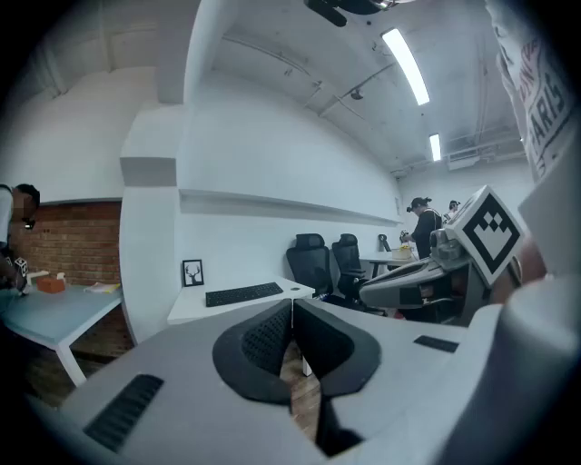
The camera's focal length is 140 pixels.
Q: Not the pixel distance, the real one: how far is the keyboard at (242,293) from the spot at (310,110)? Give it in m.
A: About 2.61 m apart.
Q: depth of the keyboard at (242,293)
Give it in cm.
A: About 71 cm from the camera.
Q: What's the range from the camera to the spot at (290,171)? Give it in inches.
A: Approximately 54 in.
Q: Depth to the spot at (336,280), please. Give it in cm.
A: Approximately 178 cm.
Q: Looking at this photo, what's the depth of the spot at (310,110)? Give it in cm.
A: The depth is 177 cm.
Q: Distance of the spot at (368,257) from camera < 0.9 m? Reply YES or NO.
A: NO
